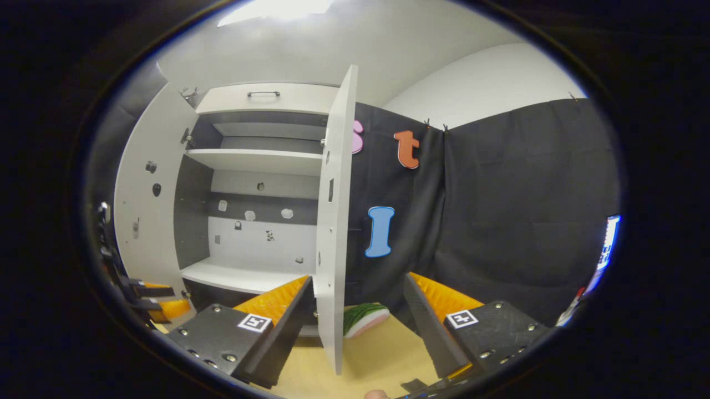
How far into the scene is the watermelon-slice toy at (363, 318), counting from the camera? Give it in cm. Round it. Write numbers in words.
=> sixty-six centimetres
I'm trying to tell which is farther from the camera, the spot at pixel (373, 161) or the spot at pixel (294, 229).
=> the spot at pixel (373, 161)
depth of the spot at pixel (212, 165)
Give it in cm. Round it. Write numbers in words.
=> fifty-one centimetres
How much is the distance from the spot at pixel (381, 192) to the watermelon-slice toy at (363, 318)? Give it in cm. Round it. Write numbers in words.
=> seventy-three centimetres
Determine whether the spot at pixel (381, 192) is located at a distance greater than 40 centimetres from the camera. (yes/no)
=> yes
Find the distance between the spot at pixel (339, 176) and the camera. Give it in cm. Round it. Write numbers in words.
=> twenty-three centimetres
